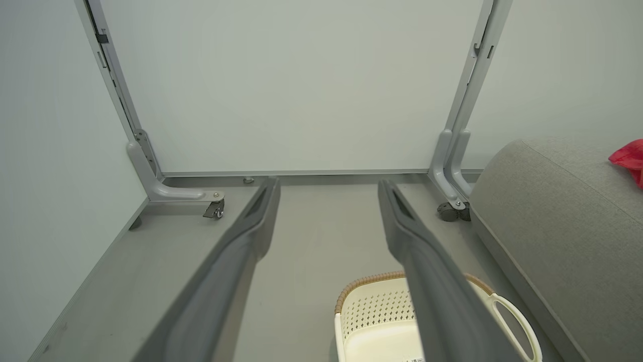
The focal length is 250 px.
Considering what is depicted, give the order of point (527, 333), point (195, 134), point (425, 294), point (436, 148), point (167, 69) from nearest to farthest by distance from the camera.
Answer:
point (425, 294) < point (527, 333) < point (167, 69) < point (195, 134) < point (436, 148)

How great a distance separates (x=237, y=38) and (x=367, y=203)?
2.063 ft

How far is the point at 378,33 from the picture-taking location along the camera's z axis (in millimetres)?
648

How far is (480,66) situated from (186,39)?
824 mm

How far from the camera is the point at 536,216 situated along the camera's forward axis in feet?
1.587

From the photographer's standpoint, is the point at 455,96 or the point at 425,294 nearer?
the point at 425,294

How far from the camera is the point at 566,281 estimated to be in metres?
0.415

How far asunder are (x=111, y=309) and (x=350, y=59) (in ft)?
2.779

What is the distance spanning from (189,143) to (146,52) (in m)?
0.267

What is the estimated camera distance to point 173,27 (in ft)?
1.946

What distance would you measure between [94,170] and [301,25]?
0.585 meters

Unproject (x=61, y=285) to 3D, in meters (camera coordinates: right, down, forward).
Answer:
(-0.490, 0.214, 0.431)

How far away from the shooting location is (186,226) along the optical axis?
73.9 centimetres

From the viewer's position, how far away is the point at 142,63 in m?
0.630

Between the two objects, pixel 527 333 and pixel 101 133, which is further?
pixel 101 133

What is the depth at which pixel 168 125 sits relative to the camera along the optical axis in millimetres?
730

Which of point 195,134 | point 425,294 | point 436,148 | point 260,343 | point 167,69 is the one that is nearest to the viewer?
point 425,294

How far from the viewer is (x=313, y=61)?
671 mm

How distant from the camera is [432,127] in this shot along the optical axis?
2.689 ft

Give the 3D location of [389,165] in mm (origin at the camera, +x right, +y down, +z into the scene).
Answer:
(243, -24, 887)

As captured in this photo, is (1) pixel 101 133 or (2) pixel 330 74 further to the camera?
(2) pixel 330 74

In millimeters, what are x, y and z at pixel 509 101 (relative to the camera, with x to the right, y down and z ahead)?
(615, -230, 789)

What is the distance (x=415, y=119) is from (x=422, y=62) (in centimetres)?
17.3
